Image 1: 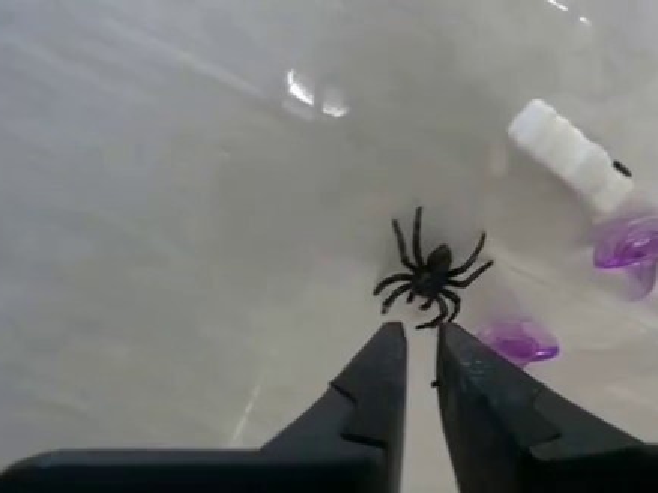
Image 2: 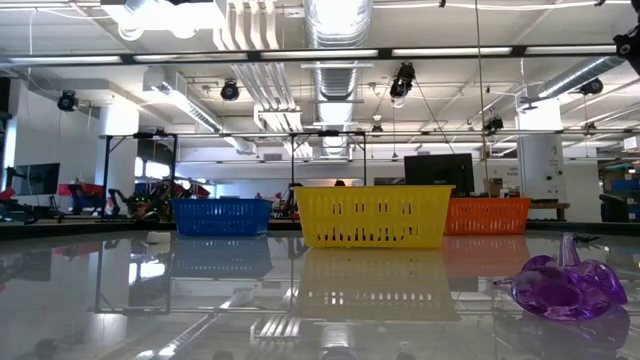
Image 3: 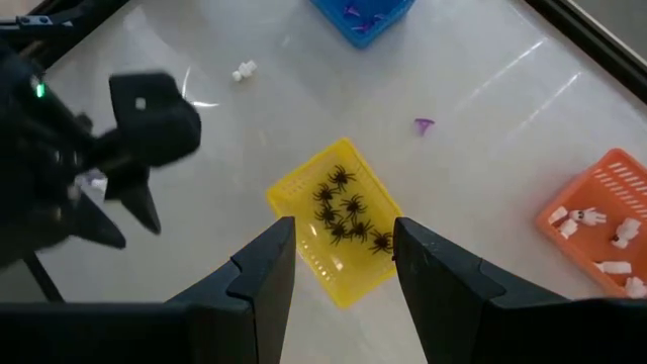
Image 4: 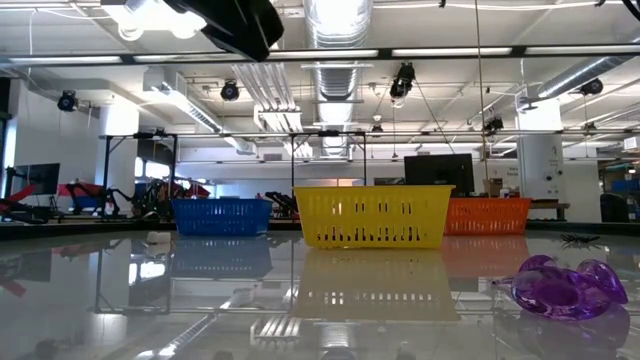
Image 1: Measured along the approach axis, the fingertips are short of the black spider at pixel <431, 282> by 3.1 cm.
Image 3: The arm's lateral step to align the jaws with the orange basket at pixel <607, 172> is 30.9 cm right.
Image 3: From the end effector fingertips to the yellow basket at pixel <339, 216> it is 29.9 cm.
